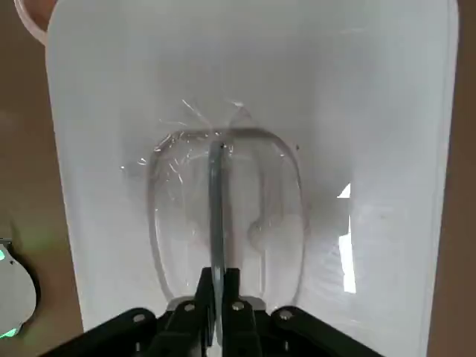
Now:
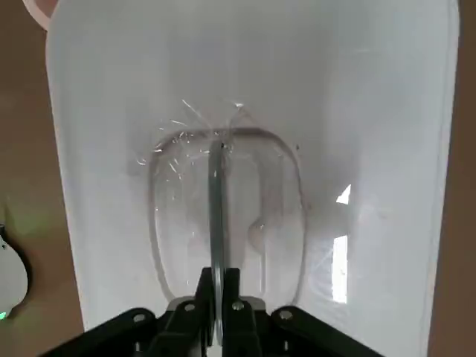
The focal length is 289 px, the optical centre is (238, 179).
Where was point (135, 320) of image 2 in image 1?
on the gripper
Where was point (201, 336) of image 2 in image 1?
on the gripper
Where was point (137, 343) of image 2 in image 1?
on the gripper
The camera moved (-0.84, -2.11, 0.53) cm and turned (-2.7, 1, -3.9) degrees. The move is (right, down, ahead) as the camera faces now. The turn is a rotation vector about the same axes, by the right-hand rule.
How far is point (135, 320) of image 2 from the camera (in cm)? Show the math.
In image 1: it moves with the camera, so can't triangulate
Estimated depth ≈ 10.1 cm
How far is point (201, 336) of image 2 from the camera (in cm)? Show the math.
In image 1: it moves with the camera, so can't triangulate
Estimated depth ≈ 10.8 cm
